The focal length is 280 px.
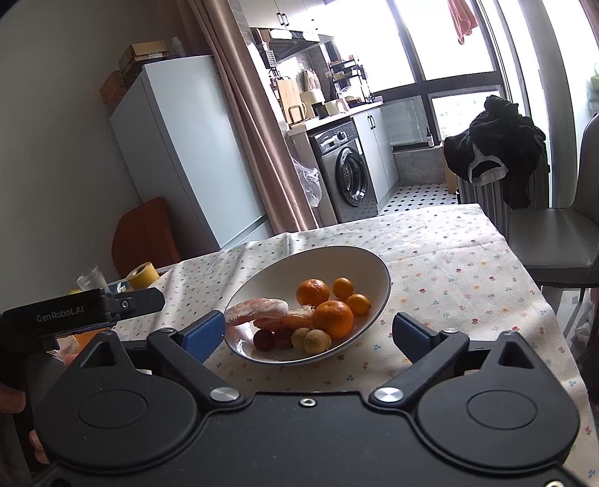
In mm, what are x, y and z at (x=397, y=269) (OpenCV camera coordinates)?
(119, 31, 357)

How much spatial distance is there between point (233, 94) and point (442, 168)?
2019 mm

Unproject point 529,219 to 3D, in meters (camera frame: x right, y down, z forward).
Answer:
(0.839, -0.104, 0.808)

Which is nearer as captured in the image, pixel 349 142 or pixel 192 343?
pixel 192 343

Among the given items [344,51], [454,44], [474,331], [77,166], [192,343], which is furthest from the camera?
[344,51]

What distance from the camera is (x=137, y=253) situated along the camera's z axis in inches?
45.11

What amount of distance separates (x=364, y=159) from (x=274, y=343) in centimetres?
203.4

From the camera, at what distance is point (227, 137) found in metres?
1.15

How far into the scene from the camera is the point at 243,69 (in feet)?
3.67

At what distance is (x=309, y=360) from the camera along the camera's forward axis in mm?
226

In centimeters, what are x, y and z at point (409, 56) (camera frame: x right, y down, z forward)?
(94.7, -177.0, 203.1)

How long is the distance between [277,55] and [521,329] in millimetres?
2425

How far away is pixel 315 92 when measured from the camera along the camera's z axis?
1.97 m

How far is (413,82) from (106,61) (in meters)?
2.52

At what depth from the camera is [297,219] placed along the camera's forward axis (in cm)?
140.4

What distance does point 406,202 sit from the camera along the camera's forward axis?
2.36 m

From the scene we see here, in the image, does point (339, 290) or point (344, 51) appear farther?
point (344, 51)

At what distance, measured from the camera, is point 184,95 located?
3.136ft

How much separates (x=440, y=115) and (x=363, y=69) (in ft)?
2.86

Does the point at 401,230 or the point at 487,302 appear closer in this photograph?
the point at 487,302

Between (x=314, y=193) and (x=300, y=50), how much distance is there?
146.8cm

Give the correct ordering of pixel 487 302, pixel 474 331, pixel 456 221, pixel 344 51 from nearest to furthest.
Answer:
pixel 474 331, pixel 487 302, pixel 456 221, pixel 344 51

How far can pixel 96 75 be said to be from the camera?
968 mm
